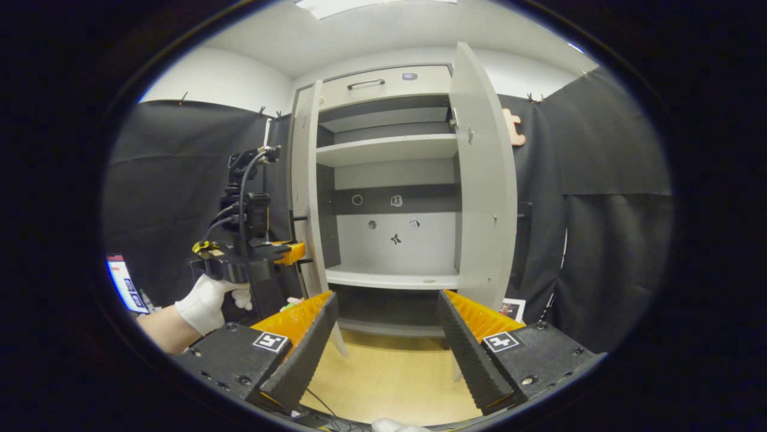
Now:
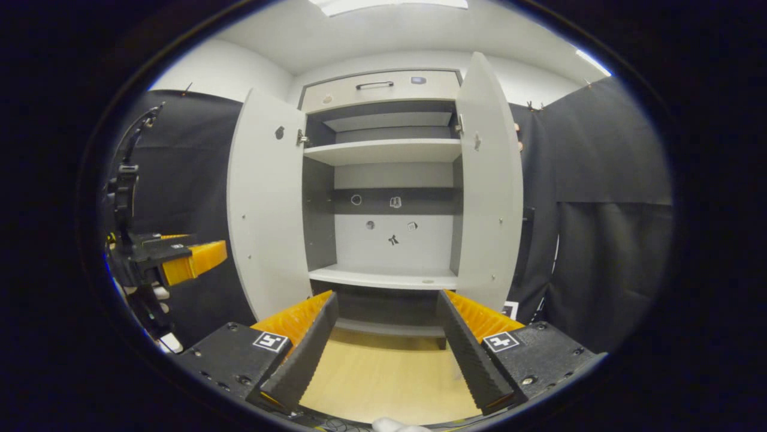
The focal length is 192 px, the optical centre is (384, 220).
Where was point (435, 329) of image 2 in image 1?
[437, 329]
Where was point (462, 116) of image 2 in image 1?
[455, 109]
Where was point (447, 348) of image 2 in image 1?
[449, 348]
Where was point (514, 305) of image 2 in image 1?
[521, 303]
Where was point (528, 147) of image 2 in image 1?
[531, 140]
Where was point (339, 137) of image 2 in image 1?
[337, 138]
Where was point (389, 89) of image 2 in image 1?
[381, 86]
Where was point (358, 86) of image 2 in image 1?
[350, 86]
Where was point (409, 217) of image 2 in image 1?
[411, 215]
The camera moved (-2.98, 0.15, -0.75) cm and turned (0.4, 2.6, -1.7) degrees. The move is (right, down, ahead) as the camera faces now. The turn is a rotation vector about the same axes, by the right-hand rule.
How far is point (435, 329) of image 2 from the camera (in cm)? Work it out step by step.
Match in image 1: (437, 329)
Lens distortion: too large to triangulate
Depth by eye ≈ 56.1 cm
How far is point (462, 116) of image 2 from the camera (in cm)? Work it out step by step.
Match in image 1: (455, 109)
Lens distortion: too large to triangulate
Depth by eye ≈ 37.6 cm
